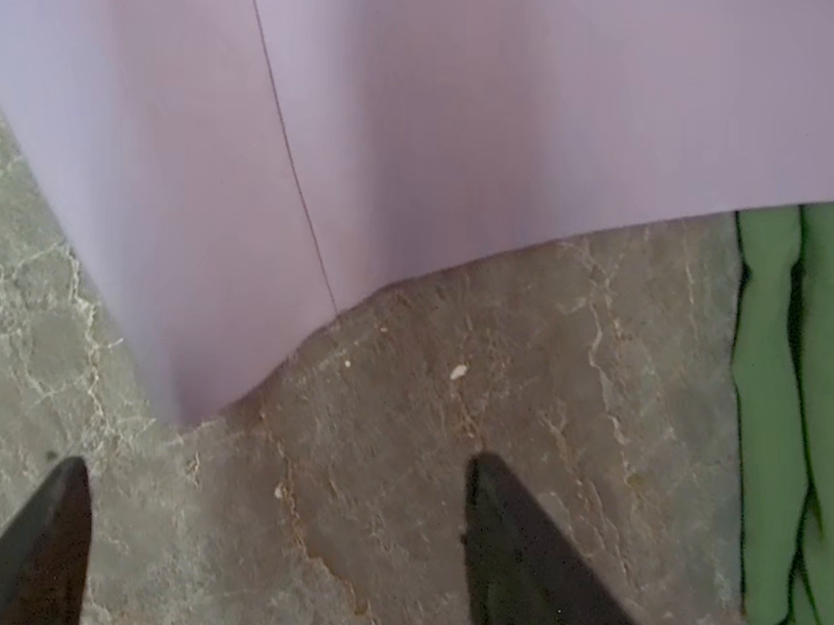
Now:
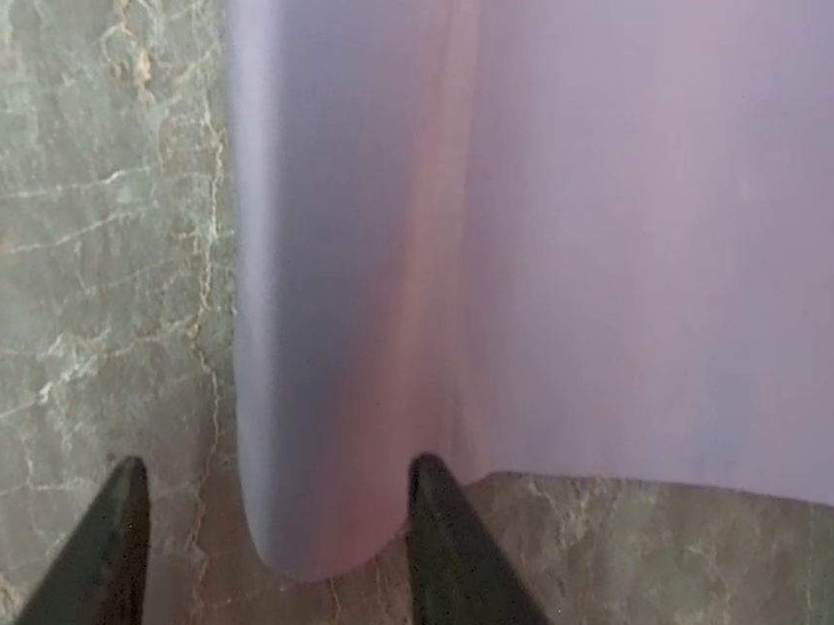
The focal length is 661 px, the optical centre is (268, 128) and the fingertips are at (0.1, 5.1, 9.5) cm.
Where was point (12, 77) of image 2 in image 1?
out of view
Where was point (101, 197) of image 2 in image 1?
out of view
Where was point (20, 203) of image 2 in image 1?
out of view
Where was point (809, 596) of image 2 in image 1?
[690, 271]
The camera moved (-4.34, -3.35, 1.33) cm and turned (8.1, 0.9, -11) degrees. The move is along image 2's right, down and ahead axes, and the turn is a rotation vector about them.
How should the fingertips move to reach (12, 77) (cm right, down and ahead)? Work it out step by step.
Match in image 1: out of view, so can't triangulate
Estimated depth ≈ 12.3 cm
Right of the camera = (x - centre x) · depth / focal length = (12 - 268) · 12.3 / 661 = -4.8 cm
Down from the camera = (y - centre y) · depth / focal length = (77 - 128) · 12.3 / 661 = -0.9 cm
Offset = (right, down, depth) - fingertips = (-4.8, -0.9, 12.3) - (0.1, 5.1, 9.5) = (-4.9, -6.0, 2.8) cm
Would closing now pinch that exact spot? no
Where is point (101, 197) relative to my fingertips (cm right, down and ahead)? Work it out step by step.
Match in image 1: out of view, so can't triangulate
Estimated depth ≈ 13.1 cm
Right of the camera = (x - centre x) · depth / focal length = (101 - 268) · 13.1 / 661 = -3.3 cm
Down from the camera = (y - centre y) · depth / focal length = (197 - 128) · 13.1 / 661 = 1.4 cm
Offset = (right, down, depth) - fingertips = (-3.3, 1.4, 13.1) - (0.1, 5.1, 9.5) = (-3.4, -3.7, 3.6) cm
Would closing now pinch that exact spot? no
